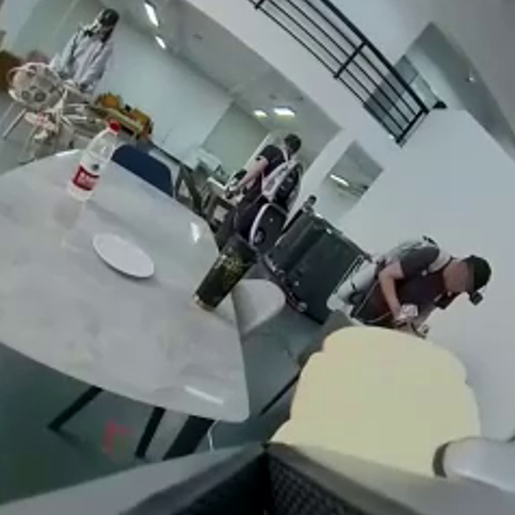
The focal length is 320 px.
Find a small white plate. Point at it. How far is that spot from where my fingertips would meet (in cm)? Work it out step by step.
Where the fingertips would meet: pixel (281, 433), depth ≈ 11.0 cm
Small white plate: pixel (124, 256), depth ≈ 70.7 cm
Forward = object depth - fingertip depth = 70.7 - 11.0 = 59.7 cm
Right of the fingertips ≈ -31.2 cm
Down from the fingertips ≈ -11.5 cm
Distance = √(forward² + right² + down²) = √(59.7² + (-31.2)² + (-11.5)²) = 68.3 cm
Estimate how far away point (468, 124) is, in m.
3.773
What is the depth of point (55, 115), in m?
2.468
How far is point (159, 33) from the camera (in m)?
4.897
